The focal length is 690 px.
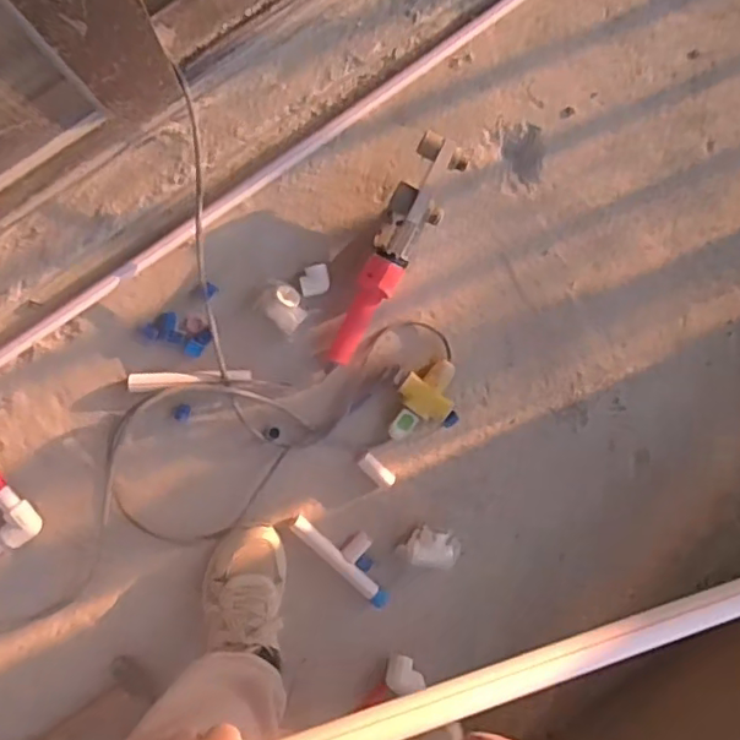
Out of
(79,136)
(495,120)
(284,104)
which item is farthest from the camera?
(495,120)

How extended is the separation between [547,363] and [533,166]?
30.2 centimetres

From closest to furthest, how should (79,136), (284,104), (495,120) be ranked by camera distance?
(79,136), (284,104), (495,120)

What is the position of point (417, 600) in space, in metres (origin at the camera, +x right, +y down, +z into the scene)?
(0.073, 0.358, 1.066)

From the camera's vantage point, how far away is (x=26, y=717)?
102.1 cm

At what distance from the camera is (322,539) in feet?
3.33

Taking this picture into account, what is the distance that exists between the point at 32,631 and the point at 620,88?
119.0 centimetres

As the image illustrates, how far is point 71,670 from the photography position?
1.02 m

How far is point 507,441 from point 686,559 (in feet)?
1.23

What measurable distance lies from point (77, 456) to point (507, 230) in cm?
71.5

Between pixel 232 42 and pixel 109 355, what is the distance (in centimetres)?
45.1

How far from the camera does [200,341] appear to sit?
97.8 cm

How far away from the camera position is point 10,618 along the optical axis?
0.99 meters

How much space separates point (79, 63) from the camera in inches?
23.98

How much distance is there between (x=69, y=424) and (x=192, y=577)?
0.940 feet

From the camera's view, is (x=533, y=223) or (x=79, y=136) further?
(x=533, y=223)

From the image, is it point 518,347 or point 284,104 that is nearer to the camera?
point 284,104

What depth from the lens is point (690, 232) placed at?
108.2 cm

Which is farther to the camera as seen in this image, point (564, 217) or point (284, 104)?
point (564, 217)

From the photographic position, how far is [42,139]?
72.8cm

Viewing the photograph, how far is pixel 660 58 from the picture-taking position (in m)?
1.05

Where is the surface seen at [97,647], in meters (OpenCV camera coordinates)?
(-0.406, 0.413, 1.025)

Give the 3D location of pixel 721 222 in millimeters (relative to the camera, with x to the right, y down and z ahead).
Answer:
(557, -234, 1091)
